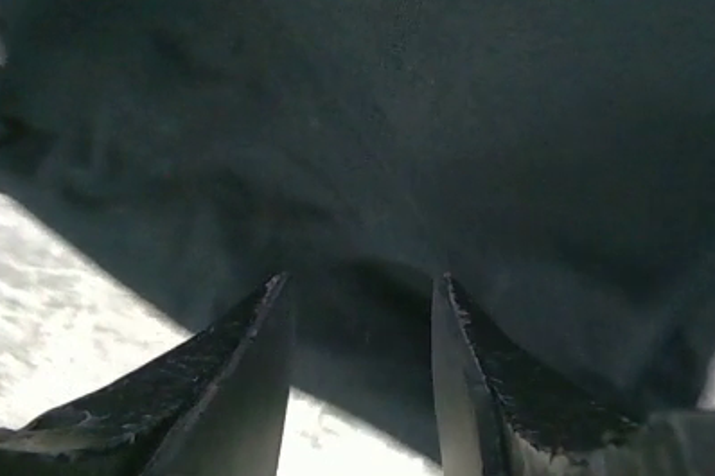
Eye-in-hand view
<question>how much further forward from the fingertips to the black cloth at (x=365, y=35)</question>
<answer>0.067 m</answer>
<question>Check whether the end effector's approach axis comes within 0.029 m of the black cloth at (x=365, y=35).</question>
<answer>Yes</answer>
